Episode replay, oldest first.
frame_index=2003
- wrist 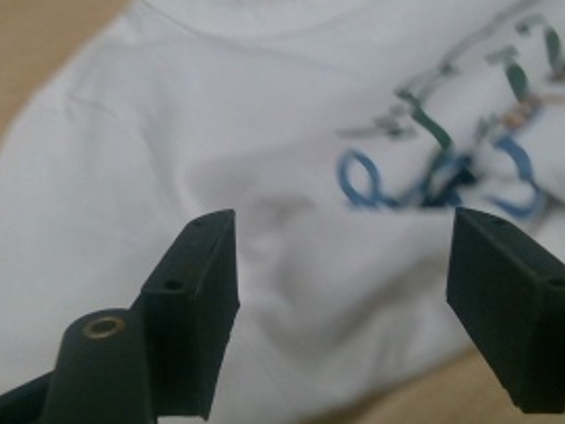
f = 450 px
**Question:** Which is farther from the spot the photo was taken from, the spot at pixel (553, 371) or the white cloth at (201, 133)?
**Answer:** The white cloth at (201, 133)

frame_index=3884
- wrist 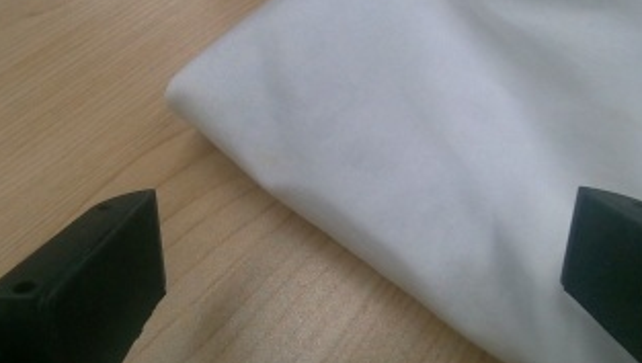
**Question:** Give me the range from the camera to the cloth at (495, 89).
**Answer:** 5.0 inches

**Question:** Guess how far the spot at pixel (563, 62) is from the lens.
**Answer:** 5.2 inches

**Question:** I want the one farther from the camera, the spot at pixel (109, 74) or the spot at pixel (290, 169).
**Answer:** The spot at pixel (109, 74)

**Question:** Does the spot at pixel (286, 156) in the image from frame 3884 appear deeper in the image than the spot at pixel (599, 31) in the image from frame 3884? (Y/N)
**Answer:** N

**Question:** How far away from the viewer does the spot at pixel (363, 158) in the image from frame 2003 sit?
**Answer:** 5.4 inches

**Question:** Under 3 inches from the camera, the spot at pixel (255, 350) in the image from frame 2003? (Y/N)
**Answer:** N

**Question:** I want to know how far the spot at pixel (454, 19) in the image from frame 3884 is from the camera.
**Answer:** 5.7 inches

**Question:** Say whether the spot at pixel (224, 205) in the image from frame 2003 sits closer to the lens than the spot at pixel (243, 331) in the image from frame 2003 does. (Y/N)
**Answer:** N

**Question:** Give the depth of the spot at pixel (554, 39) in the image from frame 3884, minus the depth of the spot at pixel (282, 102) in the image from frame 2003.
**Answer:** -2.0 inches

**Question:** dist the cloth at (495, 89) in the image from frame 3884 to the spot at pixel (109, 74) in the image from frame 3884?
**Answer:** 5.3 inches

